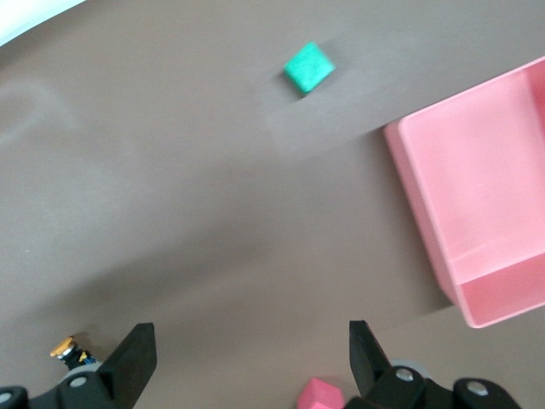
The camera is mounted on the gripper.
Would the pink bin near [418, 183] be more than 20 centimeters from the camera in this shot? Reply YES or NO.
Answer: YES
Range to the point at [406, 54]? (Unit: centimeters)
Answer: 48.5 centimeters
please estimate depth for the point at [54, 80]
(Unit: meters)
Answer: 0.497 meters
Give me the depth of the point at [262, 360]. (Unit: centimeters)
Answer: 59.8 centimeters
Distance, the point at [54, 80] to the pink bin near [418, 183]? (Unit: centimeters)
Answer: 55.5 centimeters
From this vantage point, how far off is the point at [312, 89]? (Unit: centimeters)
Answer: 46.9 centimeters
